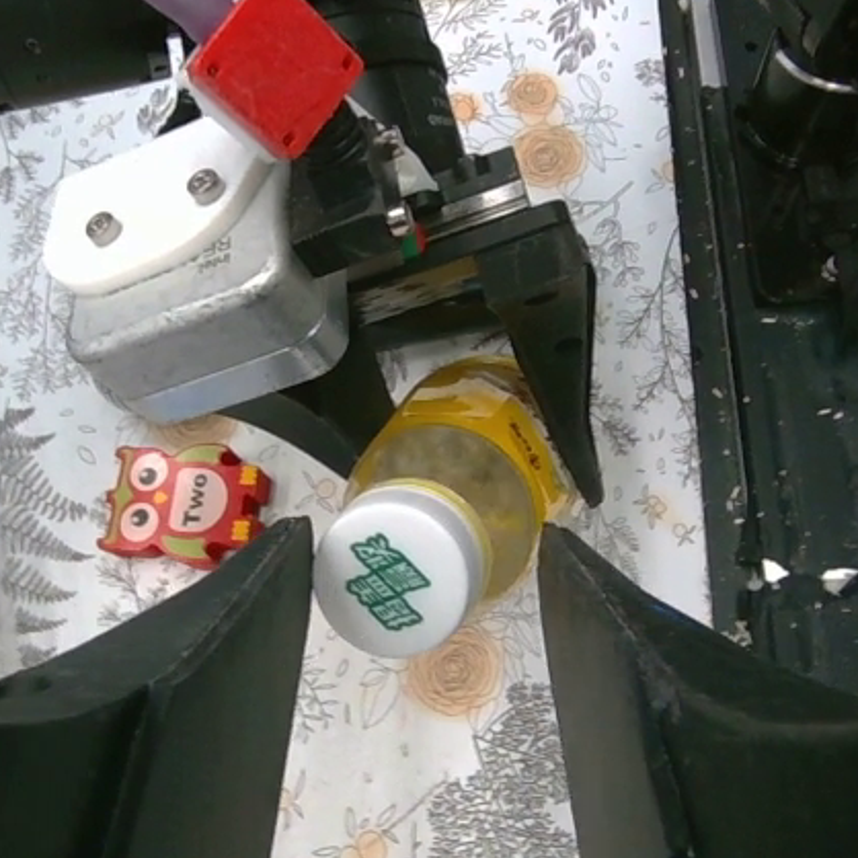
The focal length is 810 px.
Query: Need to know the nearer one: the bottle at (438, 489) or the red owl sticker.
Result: The bottle
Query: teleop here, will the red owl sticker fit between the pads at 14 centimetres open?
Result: Yes
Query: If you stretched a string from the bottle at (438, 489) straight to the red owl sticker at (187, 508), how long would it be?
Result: Approximately 23 centimetres
